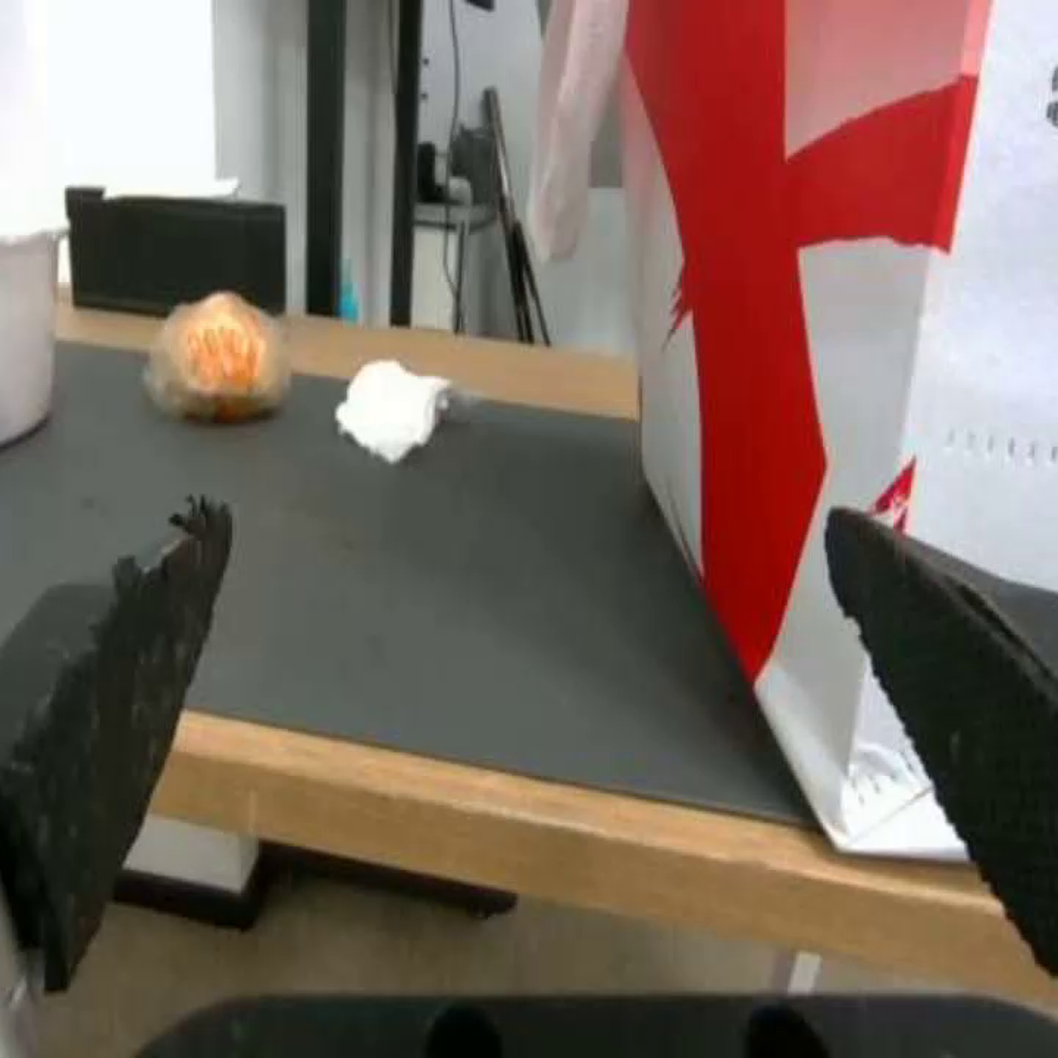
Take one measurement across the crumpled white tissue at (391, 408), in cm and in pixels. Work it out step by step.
True size ≈ 6.9 cm
Edges: (347, 386), (435, 430)
Apparent size = sqrt((435 - 347)^2 + (430 - 386)^2) = 98 px
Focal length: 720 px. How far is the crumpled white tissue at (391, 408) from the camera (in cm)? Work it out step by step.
Depth = focal length * true size / apparent size = 720 * 6.9 / 98 = 50.7 cm
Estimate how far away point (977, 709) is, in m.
0.090
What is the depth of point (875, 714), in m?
0.200
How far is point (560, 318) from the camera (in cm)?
299.8
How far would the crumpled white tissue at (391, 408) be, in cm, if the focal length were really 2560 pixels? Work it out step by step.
Depth = focal length * true size / apparent size = 2560 * 6.9 / 98 = 180.2 cm
